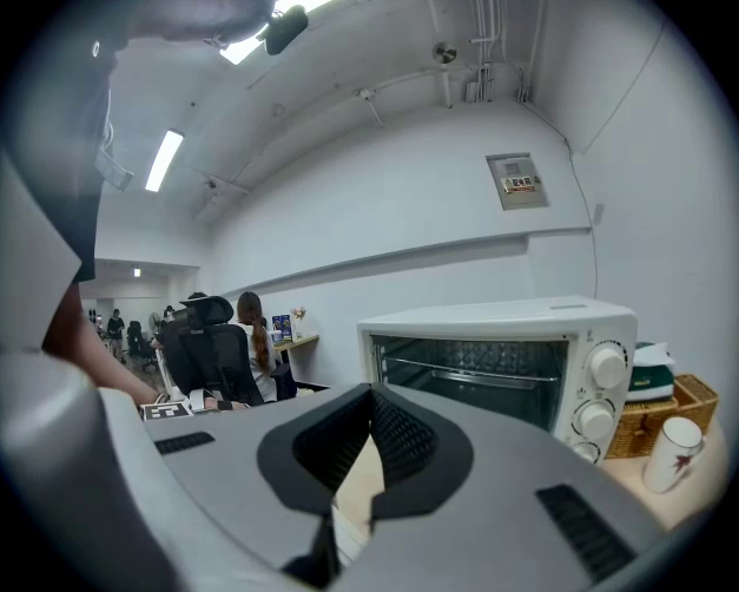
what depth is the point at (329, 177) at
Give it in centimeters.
174.8 cm

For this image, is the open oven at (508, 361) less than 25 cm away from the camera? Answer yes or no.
no

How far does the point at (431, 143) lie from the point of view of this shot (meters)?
1.323 m

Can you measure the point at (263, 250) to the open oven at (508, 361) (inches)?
105.2 in

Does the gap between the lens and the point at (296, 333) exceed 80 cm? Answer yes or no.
yes

